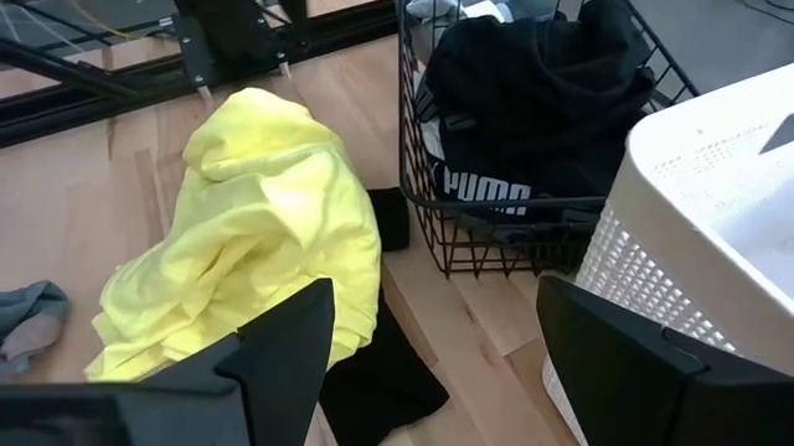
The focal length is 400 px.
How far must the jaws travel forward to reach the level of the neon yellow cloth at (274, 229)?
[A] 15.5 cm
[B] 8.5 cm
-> A
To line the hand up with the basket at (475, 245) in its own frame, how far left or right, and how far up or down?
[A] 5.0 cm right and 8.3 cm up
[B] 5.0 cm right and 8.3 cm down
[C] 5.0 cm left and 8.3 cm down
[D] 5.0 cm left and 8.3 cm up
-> B
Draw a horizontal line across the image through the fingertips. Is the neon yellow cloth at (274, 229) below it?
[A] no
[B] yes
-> A
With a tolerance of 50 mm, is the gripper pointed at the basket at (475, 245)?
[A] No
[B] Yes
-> A
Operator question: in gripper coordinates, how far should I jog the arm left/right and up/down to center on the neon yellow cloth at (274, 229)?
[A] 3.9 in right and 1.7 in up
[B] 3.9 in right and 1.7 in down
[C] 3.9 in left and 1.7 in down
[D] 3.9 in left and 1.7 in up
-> C
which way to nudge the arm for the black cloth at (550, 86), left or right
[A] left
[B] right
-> B
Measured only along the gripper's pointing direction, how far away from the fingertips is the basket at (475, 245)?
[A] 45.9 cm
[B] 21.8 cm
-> B
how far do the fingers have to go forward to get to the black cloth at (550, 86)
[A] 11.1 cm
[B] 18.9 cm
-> B
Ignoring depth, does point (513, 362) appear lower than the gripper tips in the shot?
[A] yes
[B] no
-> A
